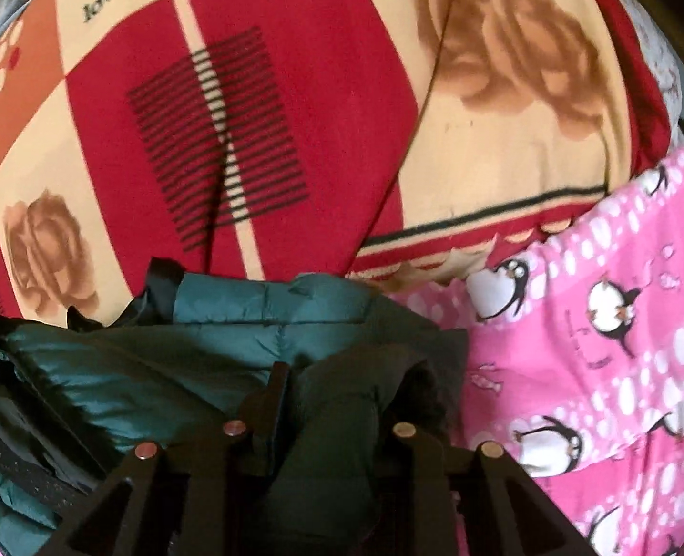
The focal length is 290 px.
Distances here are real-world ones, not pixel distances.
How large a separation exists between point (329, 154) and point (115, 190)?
17.1 centimetres

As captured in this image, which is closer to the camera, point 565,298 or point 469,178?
point 565,298

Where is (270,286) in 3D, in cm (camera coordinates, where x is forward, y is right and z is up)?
(18.0, -4.4, -0.5)

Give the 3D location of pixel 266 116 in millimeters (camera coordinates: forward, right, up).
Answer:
(167, -47, 107)

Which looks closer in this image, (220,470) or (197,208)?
(220,470)

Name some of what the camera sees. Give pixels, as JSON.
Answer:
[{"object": "quilt", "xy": [615, 354]}]

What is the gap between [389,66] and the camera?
0.151 metres

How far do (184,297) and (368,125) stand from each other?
0.169m

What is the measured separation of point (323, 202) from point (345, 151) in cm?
3.7

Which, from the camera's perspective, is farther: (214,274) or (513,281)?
(214,274)

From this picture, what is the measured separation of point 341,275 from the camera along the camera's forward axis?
19.9cm

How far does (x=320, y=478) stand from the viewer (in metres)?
0.063

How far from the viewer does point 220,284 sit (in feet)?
0.608

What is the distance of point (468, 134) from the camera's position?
6.78 inches

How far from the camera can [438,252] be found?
195mm

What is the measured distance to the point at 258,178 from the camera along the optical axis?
7.14 inches

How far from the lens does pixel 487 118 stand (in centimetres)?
16.9

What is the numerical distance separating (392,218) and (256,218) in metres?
0.091
